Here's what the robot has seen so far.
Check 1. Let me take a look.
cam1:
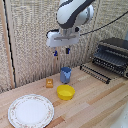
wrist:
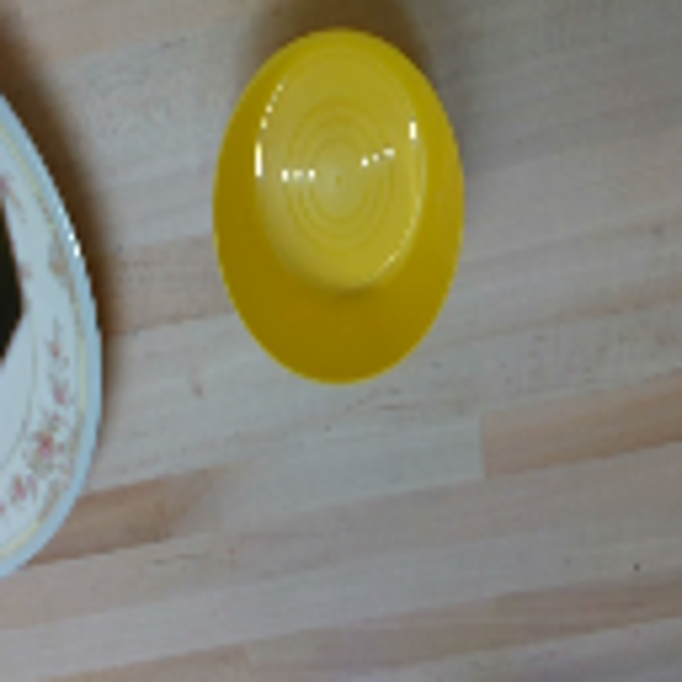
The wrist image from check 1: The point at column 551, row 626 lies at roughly 44 cm from the camera.
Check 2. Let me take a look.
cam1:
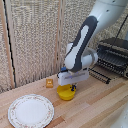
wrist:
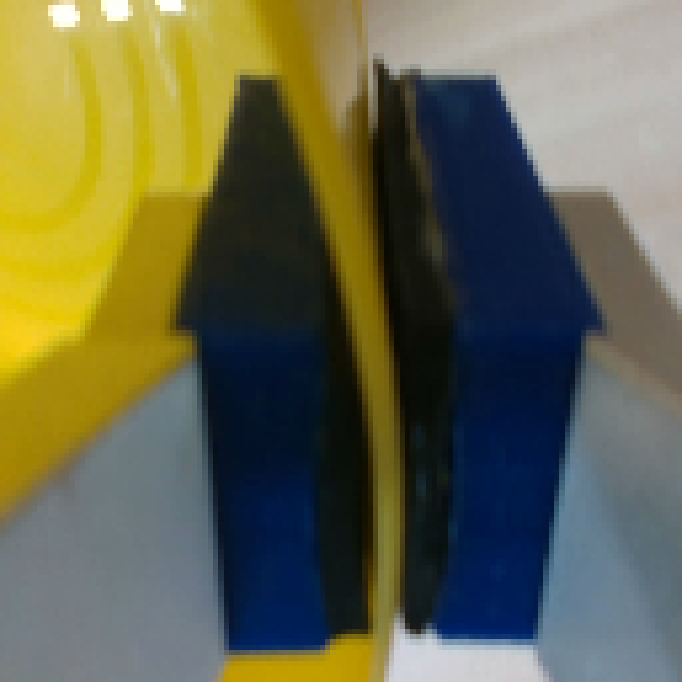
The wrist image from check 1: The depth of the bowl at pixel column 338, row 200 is 35 cm.
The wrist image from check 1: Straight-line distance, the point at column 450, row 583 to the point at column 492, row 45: 25 cm.
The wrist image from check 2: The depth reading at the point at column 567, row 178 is 14 cm.
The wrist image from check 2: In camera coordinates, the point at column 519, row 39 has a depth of 13 cm.
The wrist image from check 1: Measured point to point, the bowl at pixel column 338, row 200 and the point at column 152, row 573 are 22 cm apart.
